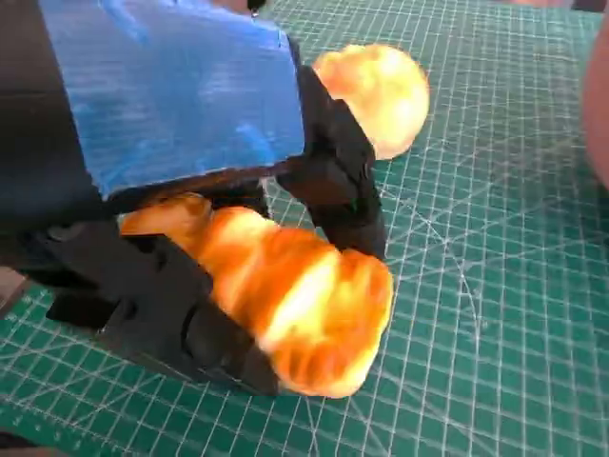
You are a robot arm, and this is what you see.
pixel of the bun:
x=376, y=95
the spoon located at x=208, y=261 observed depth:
Can't see any spoon.
